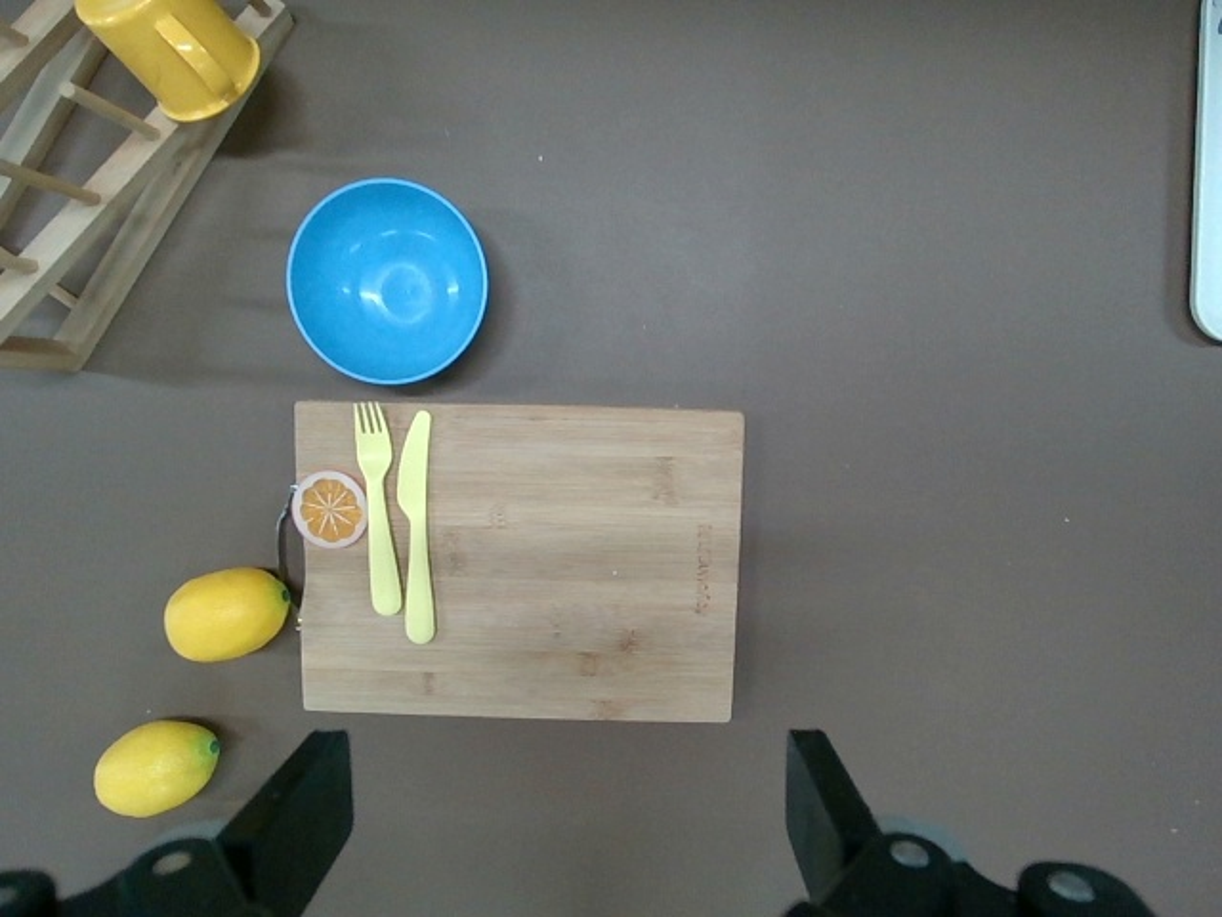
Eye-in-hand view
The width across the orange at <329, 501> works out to five centimetres.
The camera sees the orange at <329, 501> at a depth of fifty-four centimetres.
